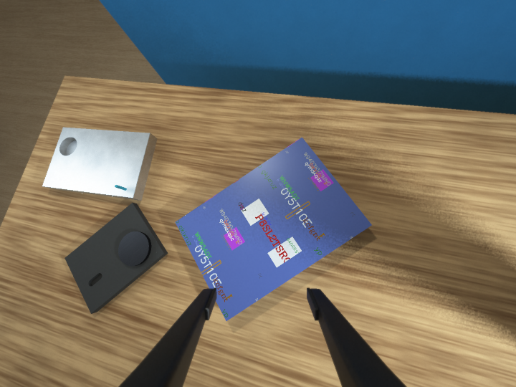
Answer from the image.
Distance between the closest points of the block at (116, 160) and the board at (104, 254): 0.6 centimetres
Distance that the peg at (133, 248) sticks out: 0.6 centimetres
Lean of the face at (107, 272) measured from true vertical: 90 degrees
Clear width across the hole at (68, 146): 3.5 centimetres
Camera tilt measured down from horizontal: 74 degrees
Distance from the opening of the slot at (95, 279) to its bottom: 0.5 centimetres
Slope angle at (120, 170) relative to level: 0 degrees
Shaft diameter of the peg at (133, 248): 5.0 centimetres
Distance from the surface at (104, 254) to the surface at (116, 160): 14.8 centimetres
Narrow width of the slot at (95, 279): 1.0 centimetres
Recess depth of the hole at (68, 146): 1.2 centimetres
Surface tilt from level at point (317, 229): 0 degrees
